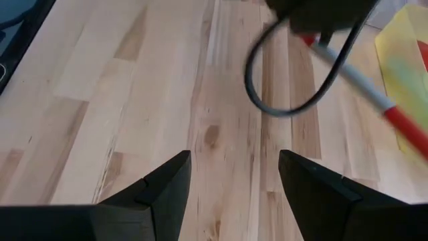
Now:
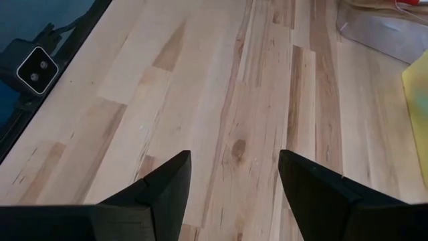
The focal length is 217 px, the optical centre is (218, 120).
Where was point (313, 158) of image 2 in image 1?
[289, 136]
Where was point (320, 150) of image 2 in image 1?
[296, 128]
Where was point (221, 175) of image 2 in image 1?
[194, 163]
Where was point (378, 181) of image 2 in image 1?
[356, 152]
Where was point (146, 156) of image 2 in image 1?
[113, 152]
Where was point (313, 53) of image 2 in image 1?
[285, 29]
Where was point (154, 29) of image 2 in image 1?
[112, 17]
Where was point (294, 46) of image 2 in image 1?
[264, 24]
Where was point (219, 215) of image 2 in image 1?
[196, 204]
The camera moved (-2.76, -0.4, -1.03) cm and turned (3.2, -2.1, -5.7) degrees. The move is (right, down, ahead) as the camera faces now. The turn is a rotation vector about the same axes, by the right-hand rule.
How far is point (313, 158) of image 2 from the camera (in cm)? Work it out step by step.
In image 1: (289, 136)
Lens distortion: small
Without the rotation = (289, 136) rotated by (-3.2, 2.1, 5.7) degrees = (296, 156)
Shift in x = 296 - 313 = -17 px
Pixels from centre = 296 - 218 = 78 px
Depth = (focal length · move right - pixels from centre · move ahead) / shift = (217 · (-2.76) - 78 · (-1.03)) / (-17) = (-598.92 - (-80.34)) / (-17) = -518.58 / (-17) = 30.5 cm
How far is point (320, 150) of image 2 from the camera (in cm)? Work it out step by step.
In image 1: (296, 128)
Lens distortion: small
Without the rotation = (296, 128) rotated by (-3.2, 2.1, 5.7) degrees = (304, 149)
Shift in x = 304 - 320 = -16 px
Pixels from centre = 304 - 218 = 86 px
Depth = (focal length · move right - pixels from centre · move ahead) / shift = (217 · (-2.76) - 86 · (-1.03)) / (-16) = (-598.92 - (-88.58)) / (-16) = -510.34 / (-16) = 31.9 cm
